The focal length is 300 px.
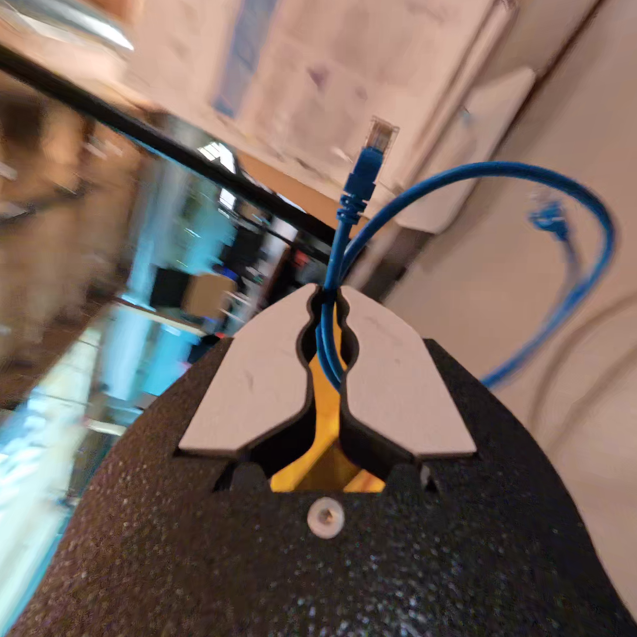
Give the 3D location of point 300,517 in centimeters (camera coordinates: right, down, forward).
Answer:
(-0.3, 3.3, 5.0)

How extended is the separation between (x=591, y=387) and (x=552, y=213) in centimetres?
12.3

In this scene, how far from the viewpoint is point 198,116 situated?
404mm

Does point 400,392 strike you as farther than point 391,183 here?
No

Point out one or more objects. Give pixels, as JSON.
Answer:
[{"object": "doubled blue ethernet cord", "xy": [361, 178]}]

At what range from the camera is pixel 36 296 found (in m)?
4.598

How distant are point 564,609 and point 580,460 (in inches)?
8.50

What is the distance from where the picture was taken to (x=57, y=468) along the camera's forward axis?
5186mm

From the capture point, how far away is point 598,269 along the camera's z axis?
192 millimetres

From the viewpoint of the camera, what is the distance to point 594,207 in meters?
0.142

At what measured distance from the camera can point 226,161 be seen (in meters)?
1.439

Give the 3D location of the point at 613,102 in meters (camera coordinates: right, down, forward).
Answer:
(0.267, -0.194, 0.254)

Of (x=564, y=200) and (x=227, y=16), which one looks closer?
(x=564, y=200)

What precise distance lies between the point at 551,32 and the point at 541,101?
0.371ft

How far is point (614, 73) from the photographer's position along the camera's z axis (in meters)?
0.263

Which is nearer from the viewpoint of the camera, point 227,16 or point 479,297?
point 479,297

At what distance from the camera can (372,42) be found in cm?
32.3

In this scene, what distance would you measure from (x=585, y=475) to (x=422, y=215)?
38.5 centimetres
